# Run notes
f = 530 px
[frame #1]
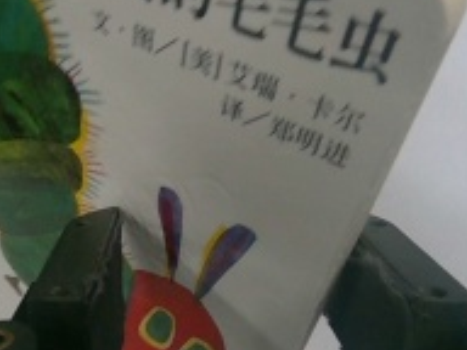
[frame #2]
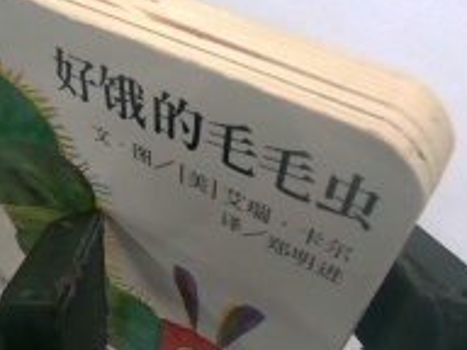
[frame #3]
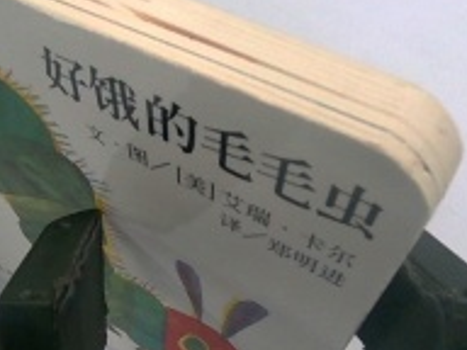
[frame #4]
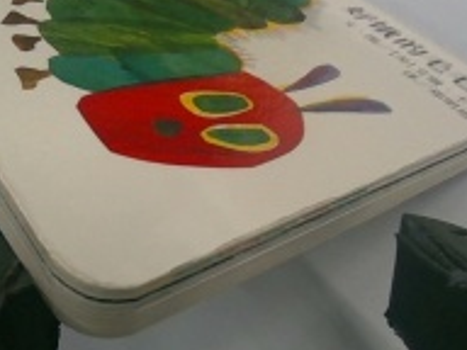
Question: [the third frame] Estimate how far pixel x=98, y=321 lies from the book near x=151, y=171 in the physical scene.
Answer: I get 2.9 centimetres.

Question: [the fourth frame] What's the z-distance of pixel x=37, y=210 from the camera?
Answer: About 7.4 centimetres from the camera.

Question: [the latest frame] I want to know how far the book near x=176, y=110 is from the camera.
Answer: It's 9.8 centimetres away.

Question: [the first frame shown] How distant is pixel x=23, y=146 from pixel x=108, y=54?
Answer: About 3.0 centimetres.

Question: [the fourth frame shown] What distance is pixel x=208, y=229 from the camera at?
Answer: Maybe 7.9 centimetres.

